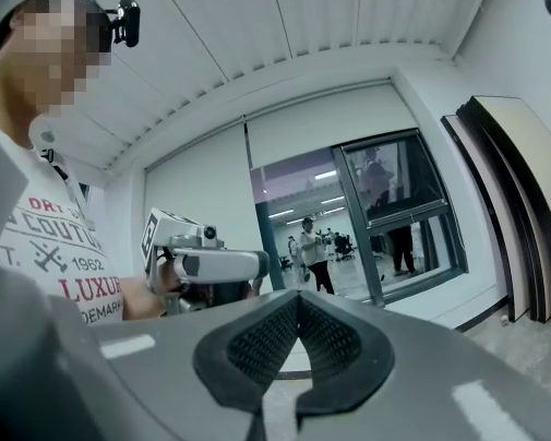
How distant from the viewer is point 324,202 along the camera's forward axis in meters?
1.365

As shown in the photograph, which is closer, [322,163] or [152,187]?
[322,163]

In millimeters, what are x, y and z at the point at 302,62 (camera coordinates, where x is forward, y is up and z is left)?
(1182, 1509, -206)

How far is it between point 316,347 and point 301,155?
4.855 ft

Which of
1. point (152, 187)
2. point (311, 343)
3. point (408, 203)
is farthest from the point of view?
point (152, 187)

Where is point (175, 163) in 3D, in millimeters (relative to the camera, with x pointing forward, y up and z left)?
(1870, 689, 1263)

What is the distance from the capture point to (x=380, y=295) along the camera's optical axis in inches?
45.16

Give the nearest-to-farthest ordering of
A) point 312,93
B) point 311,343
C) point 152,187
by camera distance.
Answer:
1. point 311,343
2. point 312,93
3. point 152,187

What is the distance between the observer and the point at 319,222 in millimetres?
1438

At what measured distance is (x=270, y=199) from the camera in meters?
1.446

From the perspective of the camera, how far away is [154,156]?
190.7 cm

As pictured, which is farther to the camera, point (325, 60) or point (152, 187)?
point (152, 187)

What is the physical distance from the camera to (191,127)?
1649 mm

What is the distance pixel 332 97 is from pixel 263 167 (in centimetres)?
101.9

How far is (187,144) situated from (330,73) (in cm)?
177.8

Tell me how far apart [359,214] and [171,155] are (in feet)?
7.423

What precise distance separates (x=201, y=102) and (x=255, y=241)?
158.5 centimetres

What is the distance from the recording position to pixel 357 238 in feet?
4.004

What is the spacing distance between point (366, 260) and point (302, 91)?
5.690 feet

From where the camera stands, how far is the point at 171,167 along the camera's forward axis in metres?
1.881

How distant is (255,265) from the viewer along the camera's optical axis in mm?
135

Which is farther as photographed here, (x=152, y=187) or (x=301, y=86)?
(x=152, y=187)

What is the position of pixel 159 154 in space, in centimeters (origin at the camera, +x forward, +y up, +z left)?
(189.5, 83.2, 153.8)
